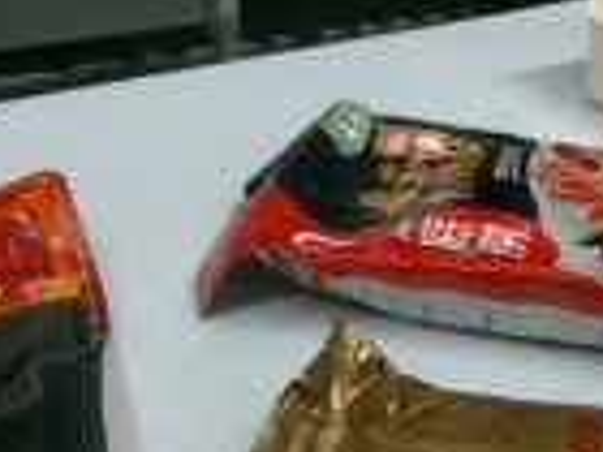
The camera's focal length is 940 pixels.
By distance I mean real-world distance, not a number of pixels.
The vector from the point at 424,350 to the point at 376,290 has a length of 2.7 centimetres.
The distance from the camera to the point at 549,2 is 165.1 centimetres.
The distance from the camera to the point at 424,350 comes out to 31.8 centimetres.
